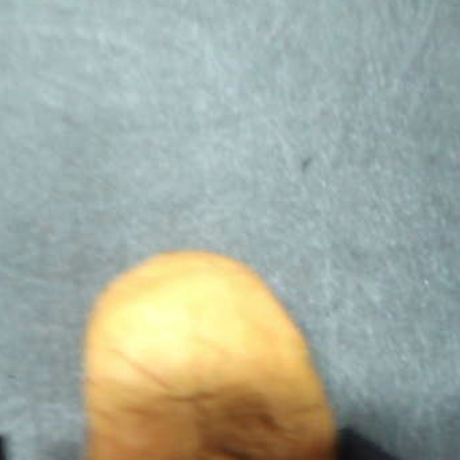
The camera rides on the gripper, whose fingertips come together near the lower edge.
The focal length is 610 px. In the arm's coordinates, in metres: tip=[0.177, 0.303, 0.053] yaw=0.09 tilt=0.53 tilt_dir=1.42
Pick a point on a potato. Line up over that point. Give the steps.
Potato: pixel (205, 444)
Spot straight below the gripper: (174, 452)
Offset right in the image ≈ 0.004 m
Offset up in the image ≈ 0.003 m
Image right, in the arm's axes = (cos(yaw), sin(yaw)) = (cos(0.09), sin(0.09)) = (0.996, 0.090)
Image up, in the arm's axes = (-sin(yaw), cos(yaw)) = (-0.090, 0.996)
Move = offset right × image right + offset up × image up = 0.004 × (0.996, 0.090) + 0.003 × (-0.090, 0.996) = (0.004, 0.003) m
Goal = tip + move = (0.177, 0.303) + (0.004, 0.003) = (0.181, 0.306) m
Distance to move = √(0.004² + 0.003²) = 0.005 m
Lined up already (within 0.02 m)? 0.005 < 0.02, so yes
